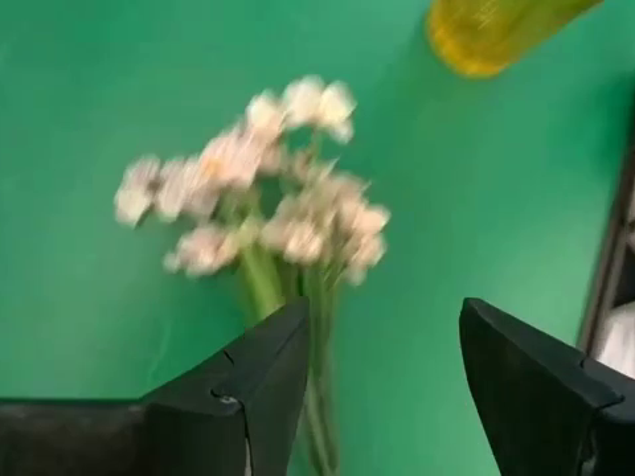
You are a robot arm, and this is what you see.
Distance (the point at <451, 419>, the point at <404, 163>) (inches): 6
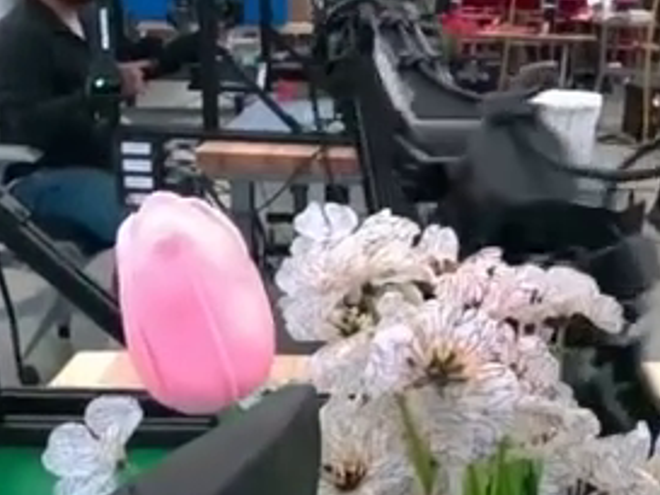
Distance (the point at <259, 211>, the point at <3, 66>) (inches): 36
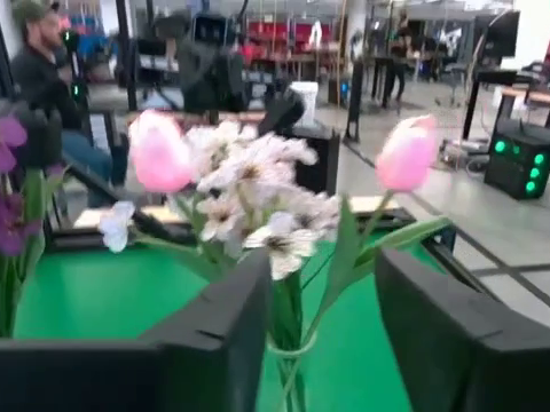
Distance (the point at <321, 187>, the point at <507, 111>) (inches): 81
